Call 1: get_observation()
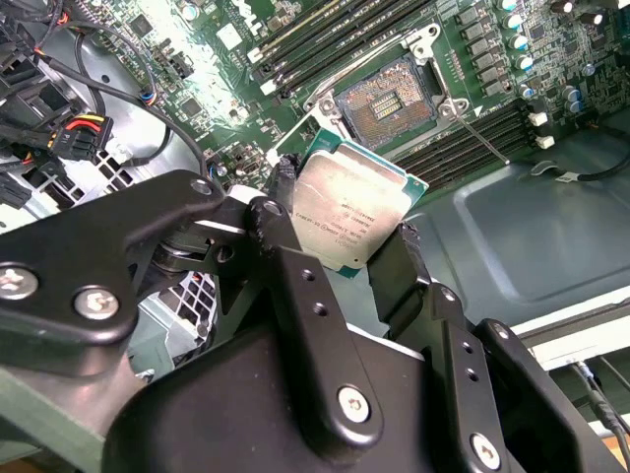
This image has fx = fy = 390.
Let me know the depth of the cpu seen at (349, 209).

About 14.5 centimetres

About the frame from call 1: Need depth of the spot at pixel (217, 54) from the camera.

About 26.3 centimetres

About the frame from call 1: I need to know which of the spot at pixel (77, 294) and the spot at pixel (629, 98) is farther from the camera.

The spot at pixel (629, 98)

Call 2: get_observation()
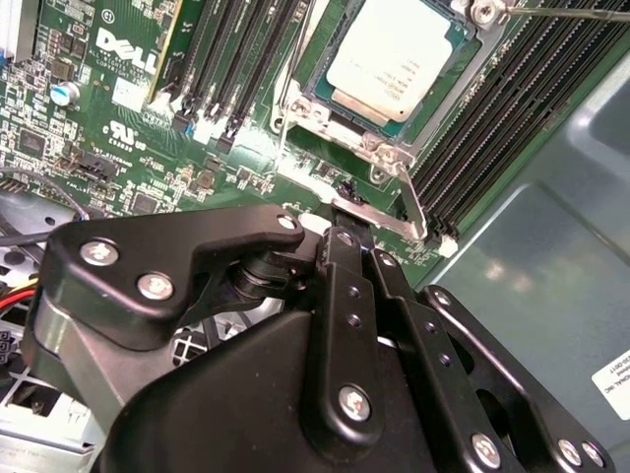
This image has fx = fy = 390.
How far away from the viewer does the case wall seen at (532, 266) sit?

About 17.2 centimetres

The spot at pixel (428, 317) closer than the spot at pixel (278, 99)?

Yes

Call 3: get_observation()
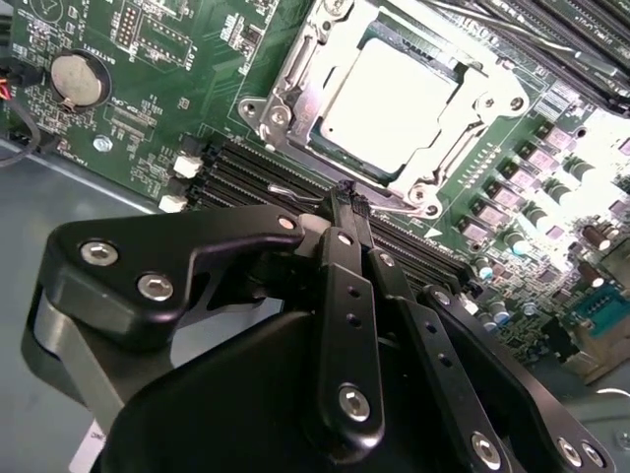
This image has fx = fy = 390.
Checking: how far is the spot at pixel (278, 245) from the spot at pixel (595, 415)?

About 16.8 centimetres

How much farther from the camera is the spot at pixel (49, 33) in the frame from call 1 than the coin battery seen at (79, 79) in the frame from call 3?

8.7 centimetres

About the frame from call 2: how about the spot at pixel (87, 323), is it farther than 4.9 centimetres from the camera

Yes

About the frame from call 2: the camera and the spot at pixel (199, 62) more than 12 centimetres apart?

Yes

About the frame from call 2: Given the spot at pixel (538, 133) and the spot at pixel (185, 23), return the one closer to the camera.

The spot at pixel (185, 23)

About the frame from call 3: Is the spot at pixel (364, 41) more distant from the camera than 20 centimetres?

No

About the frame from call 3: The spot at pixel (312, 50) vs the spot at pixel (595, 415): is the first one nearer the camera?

Yes

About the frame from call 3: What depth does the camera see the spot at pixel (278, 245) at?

About 10.4 centimetres

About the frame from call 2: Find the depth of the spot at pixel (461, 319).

About 11.3 centimetres

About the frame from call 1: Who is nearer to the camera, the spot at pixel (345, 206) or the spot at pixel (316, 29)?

The spot at pixel (345, 206)

